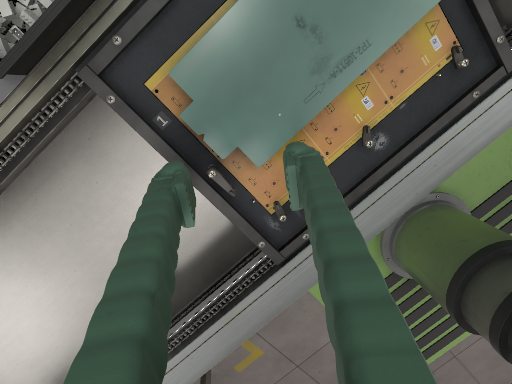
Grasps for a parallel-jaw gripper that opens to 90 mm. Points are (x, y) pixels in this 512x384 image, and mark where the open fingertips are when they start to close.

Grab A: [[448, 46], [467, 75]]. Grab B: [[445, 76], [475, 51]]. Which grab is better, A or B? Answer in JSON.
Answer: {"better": "B", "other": "slips"}

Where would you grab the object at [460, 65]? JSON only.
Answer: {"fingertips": [[440, 68], [474, 45]]}

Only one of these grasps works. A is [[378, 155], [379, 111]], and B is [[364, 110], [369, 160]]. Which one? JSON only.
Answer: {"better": "B", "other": "slips"}

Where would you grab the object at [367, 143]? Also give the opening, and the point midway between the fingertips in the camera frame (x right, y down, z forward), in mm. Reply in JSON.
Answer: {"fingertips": [[357, 158], [377, 113]], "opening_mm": 46, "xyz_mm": [108, -54, 297]}

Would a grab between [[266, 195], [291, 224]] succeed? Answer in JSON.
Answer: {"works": true}

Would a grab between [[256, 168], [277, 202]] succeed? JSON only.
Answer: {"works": false, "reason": "finger_hits_object"}

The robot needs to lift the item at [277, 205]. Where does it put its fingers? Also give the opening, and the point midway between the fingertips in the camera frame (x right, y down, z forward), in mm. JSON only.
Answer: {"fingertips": [[265, 216], [292, 203]], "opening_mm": 31, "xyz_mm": [23, 18, 311]}

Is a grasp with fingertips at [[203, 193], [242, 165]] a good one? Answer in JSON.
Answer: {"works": true}

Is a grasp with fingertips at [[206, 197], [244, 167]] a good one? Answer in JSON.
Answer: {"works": true}

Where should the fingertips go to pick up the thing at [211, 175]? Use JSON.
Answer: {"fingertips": [[208, 188], [234, 168]]}

